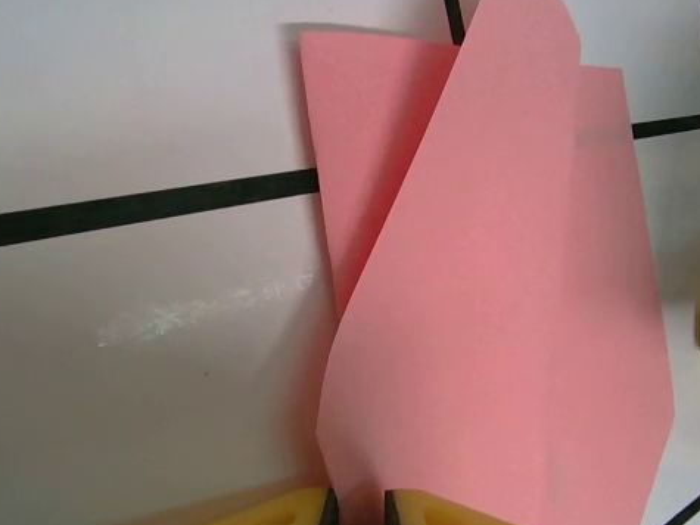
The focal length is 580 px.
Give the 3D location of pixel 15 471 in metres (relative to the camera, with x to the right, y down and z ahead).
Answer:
(-0.042, 0.026, 0.071)

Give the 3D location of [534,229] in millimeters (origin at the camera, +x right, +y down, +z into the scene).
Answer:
(37, -7, 119)

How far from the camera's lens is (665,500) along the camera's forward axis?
143mm

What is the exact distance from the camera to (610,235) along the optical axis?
0.138m

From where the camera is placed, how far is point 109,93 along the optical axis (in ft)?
0.267

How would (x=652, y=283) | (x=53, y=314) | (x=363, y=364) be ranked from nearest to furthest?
(x=53, y=314), (x=363, y=364), (x=652, y=283)

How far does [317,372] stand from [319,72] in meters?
0.050

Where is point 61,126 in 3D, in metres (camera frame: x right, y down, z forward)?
(-0.038, -0.018, 0.078)

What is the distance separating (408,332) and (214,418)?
0.036m

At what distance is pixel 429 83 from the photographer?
112mm

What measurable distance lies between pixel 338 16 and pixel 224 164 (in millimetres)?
35

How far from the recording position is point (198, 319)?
0.279 feet

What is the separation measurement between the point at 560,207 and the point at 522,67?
3.0cm

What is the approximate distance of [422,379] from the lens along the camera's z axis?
0.332ft

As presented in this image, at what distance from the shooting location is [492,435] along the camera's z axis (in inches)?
4.29

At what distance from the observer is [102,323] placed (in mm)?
78

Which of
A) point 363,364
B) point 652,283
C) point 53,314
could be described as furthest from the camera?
point 652,283

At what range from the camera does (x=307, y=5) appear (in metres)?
0.100

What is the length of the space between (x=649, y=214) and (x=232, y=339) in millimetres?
114

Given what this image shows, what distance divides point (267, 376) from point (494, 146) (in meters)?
0.061

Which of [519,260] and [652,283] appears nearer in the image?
[519,260]

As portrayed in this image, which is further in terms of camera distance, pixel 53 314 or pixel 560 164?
pixel 560 164

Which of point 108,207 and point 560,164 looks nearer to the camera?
point 108,207
